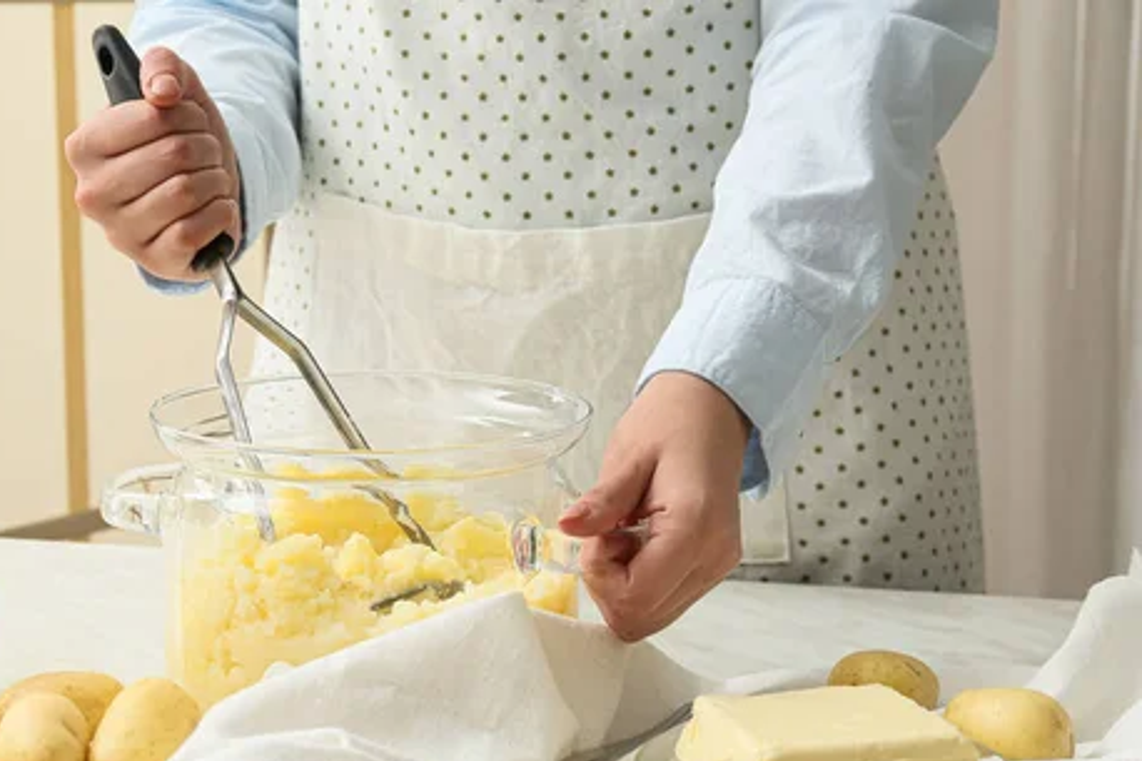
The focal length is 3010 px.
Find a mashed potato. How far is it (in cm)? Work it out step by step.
Location: (325, 585)
Edge pixels: (175, 615), (574, 580)
Apparent size = √((574 − 175)² + (615 − 580)²) = 401 px
Actual size ≈ 19.2 cm
Distance from the camera = focal length × actual size ÷ apparent size = 3010 × 19.2 ÷ 401 = 144.1 cm
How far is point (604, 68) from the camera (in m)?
1.938
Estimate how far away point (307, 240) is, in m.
2.108
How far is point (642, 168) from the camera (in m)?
1.951
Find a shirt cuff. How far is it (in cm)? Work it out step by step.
Location: (749, 363)
Edge pixels: (711, 283), (791, 455)
Apparent size = √((791 − 711)² + (455 − 283)²) = 190 px
Actual size ≈ 10.2 cm
Distance from the camera = focal length × actual size ÷ apparent size = 3010 × 10.2 ÷ 190 = 161.6 cm
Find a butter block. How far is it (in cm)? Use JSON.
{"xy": [829, 754], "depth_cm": 131.3}
